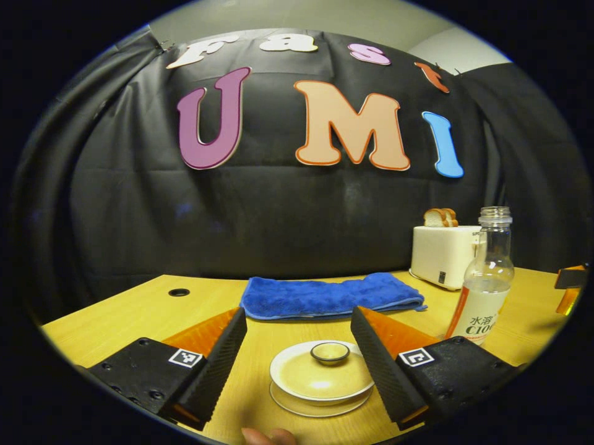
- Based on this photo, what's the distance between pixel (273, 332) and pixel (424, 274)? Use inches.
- Around 16.7 in, point to point.
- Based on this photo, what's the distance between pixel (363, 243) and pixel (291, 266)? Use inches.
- Around 8.4 in, point to point.
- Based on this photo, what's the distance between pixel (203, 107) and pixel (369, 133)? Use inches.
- Around 19.2 in, point to point.
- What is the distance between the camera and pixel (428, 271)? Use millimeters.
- It's 420 mm away.
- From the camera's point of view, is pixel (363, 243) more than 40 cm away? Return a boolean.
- true
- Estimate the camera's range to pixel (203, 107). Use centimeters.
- About 43.9 cm from the camera.
